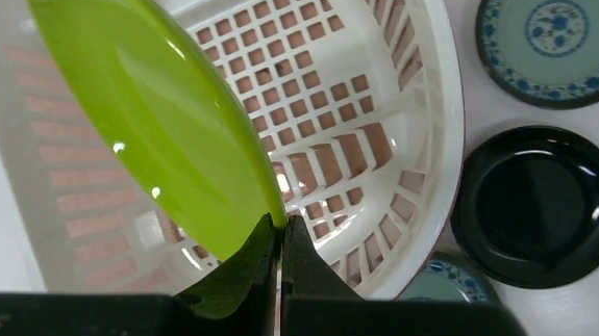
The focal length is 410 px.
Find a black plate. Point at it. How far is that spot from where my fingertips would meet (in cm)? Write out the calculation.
Where the fingertips would meet: pixel (282, 226), depth: about 14.9 cm
Black plate: pixel (538, 215), depth: about 37.8 cm
Forward = object depth - fingertip depth = 37.8 - 14.9 = 22.9 cm
Right of the fingertips: about 22.9 cm
Down from the fingertips: about 2.0 cm
Straight-line distance = sqrt(forward^2 + right^2 + down^2) = sqrt(22.9^2 + 22.9^2 + 2.0^2) = 32.4 cm
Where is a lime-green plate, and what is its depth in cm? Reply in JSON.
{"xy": [156, 99], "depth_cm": 19.1}
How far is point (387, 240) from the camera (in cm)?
30.9
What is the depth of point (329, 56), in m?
0.41
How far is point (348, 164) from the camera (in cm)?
36.4
